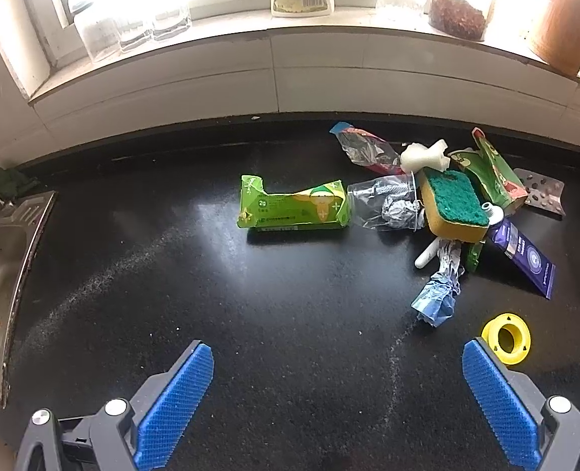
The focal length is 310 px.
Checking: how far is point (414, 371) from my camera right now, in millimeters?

260mm

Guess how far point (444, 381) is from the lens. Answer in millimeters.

249mm

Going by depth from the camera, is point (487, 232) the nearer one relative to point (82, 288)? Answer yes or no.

Yes

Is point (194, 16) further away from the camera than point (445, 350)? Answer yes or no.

Yes

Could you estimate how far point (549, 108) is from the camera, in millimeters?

318mm

